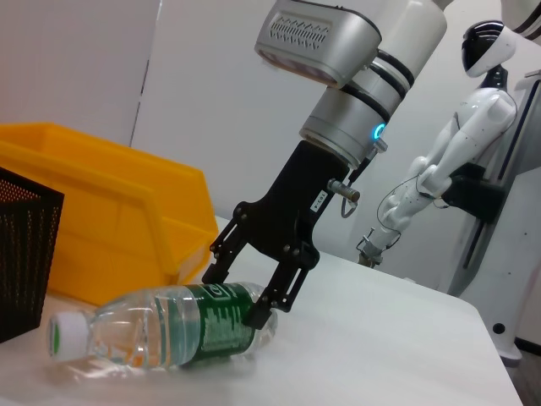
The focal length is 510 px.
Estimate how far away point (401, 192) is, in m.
2.02
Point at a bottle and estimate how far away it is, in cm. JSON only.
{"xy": [172, 326], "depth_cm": 36.9}
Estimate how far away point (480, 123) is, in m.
1.84
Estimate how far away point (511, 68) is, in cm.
226.1
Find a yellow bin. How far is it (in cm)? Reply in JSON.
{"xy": [138, 223], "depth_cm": 41.9}
